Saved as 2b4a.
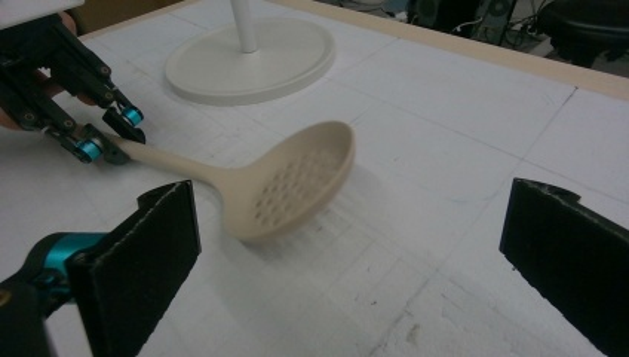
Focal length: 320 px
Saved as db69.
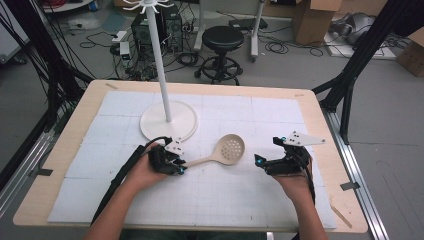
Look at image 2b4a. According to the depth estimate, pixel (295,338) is 0.159m from the camera.
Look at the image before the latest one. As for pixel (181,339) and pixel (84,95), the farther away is pixel (84,95).
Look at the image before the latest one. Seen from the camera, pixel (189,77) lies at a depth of 0.356m.
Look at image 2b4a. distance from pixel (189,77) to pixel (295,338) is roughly 0.304m
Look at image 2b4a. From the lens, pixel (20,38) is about 0.230m away.
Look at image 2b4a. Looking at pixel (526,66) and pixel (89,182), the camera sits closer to pixel (89,182).
